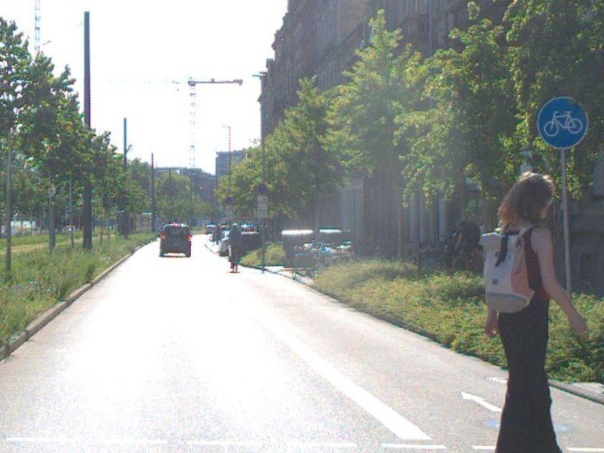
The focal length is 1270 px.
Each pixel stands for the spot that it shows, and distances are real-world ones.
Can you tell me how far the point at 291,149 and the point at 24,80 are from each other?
30443 millimetres

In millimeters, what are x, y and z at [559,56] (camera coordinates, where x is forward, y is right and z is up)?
(16305, 3224, 2043)

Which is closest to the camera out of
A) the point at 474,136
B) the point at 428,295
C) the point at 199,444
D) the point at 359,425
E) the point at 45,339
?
the point at 199,444

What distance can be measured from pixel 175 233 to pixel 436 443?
64503 millimetres

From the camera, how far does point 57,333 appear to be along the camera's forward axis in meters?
18.4

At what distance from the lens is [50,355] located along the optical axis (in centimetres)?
1549

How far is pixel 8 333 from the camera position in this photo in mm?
15534

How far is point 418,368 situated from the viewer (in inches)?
608

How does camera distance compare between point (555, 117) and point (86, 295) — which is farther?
point (86, 295)

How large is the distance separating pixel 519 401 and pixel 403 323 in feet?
49.5

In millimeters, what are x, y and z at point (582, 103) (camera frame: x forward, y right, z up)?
(15509, 3331, 1396)

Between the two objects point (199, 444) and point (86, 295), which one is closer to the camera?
point (199, 444)

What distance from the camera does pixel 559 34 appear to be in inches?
656

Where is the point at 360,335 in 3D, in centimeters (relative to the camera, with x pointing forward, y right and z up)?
(2023, 92, -164)

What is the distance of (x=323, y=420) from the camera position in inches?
421

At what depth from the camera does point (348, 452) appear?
929cm

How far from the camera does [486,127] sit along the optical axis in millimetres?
25761

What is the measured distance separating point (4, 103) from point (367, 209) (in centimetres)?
4656

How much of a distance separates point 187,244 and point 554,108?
5897 centimetres

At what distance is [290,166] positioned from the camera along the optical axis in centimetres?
5686

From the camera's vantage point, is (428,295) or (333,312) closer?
(428,295)

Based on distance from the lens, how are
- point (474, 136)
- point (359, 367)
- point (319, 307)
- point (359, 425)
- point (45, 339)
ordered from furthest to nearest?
point (319, 307)
point (474, 136)
point (45, 339)
point (359, 367)
point (359, 425)

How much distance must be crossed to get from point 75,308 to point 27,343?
7898 mm
